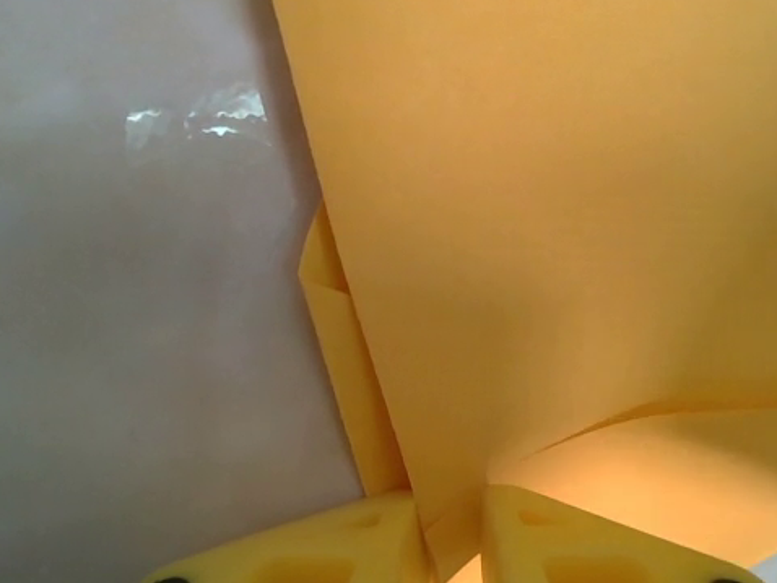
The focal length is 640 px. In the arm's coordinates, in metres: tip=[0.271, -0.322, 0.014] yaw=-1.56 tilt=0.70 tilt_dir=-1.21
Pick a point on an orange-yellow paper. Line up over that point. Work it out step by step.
Orange-yellow paper: at (642, 135)
Going straight down, the gripper lands at: (448, 513)
Error right in the image ~ 0.020 m
Error up in the image ~ 0.054 m
Image right, in the arm's axes = (cos(yaw), sin(yaw)) = (cos(-1.56), sin(-1.56)) = (0.011, -1.000)
Image up, in the arm's axes = (-sin(yaw), cos(yaw)) = (1.000, 0.011)
Move = error right * image right + error up * image up = 0.020 * (0.011, -1.000) + 0.054 * (1.000, 0.011) = (0.054, -0.019) m
New position = tip + move = (0.271, -0.322) + (0.054, -0.019) = (0.325, -0.341) m
Distance to move = sqrt(0.054**2 + (-0.019)**2) = 0.057 m
Already lined up (within 0.02 m)? 0.057 >= 0.02, so no
